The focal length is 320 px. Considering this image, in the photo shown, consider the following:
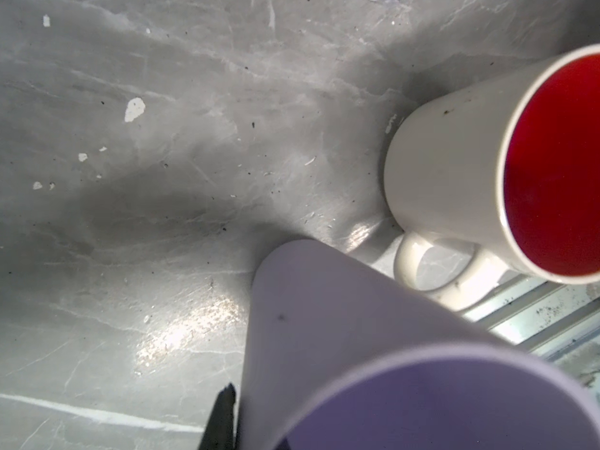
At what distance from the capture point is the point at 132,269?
0.553ft

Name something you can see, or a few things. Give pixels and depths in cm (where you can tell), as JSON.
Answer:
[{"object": "white red-inside mug", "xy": [552, 168], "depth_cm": 19.0}, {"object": "lilac tumbler", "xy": [352, 348]}]

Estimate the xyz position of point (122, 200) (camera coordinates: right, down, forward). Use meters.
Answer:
(-0.097, -0.012, 0.163)

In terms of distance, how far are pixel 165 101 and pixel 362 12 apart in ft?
0.396

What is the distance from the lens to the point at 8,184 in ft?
0.475

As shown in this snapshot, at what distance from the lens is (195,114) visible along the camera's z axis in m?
0.170

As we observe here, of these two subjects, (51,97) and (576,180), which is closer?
(51,97)

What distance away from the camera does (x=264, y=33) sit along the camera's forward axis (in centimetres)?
17.6

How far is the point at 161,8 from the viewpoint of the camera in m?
0.158

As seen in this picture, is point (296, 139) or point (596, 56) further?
point (296, 139)

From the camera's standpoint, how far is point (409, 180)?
0.591 ft

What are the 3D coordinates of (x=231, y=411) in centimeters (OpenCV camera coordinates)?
(-1.8, 4.5, 8.0)

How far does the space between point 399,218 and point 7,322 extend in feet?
0.745

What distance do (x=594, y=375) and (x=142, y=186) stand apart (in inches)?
13.23

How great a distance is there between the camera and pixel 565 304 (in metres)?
0.260

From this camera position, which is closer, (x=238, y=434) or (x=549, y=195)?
(x=238, y=434)

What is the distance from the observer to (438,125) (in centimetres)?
16.6

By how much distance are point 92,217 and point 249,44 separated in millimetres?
123
